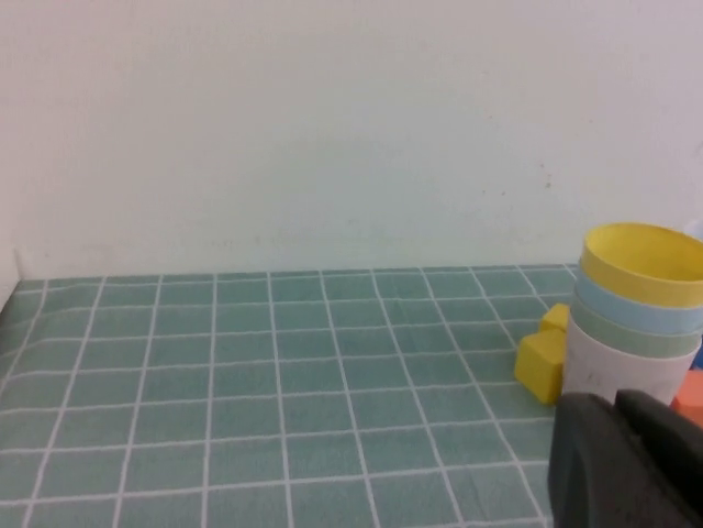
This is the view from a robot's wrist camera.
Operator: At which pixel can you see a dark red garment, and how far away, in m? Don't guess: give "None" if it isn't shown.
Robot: None
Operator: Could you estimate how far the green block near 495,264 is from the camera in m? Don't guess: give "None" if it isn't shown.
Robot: None
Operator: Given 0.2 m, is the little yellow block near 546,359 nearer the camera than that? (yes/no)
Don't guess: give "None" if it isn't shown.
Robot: No
